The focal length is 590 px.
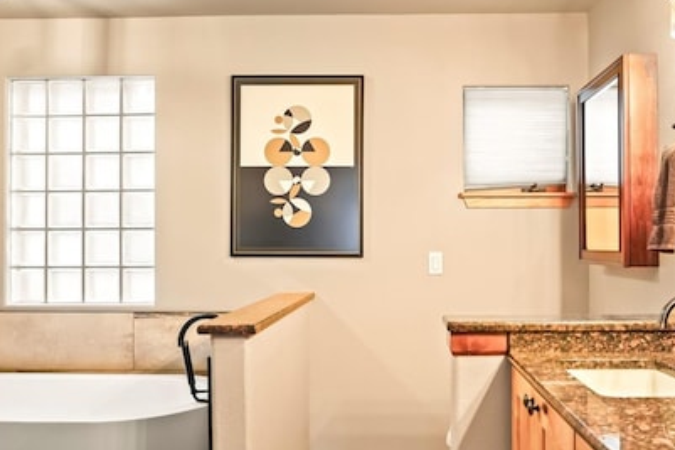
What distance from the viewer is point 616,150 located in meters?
2.43

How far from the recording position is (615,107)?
2.45 m

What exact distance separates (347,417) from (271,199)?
4.13ft

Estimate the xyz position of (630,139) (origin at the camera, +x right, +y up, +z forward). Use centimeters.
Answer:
(116, 34, 226)

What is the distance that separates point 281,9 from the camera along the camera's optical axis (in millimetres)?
3233

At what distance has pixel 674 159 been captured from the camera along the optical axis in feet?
6.26

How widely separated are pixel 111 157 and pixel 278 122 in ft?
3.26

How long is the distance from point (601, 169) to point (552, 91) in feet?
2.37

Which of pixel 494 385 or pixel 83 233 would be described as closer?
pixel 494 385

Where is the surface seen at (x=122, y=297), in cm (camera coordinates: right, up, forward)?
(-122, -42, 349)

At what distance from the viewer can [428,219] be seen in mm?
3213

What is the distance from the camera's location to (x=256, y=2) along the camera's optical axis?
316cm

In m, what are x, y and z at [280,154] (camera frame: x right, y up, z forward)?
(-0.31, 0.39, 3.32)

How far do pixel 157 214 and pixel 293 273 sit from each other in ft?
2.70

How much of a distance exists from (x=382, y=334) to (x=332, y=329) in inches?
10.9

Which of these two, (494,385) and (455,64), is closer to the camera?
(494,385)

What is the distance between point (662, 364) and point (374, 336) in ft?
5.57

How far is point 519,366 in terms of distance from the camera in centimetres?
181

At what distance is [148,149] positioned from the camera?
3.47 meters

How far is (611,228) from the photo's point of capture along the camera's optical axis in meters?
2.50
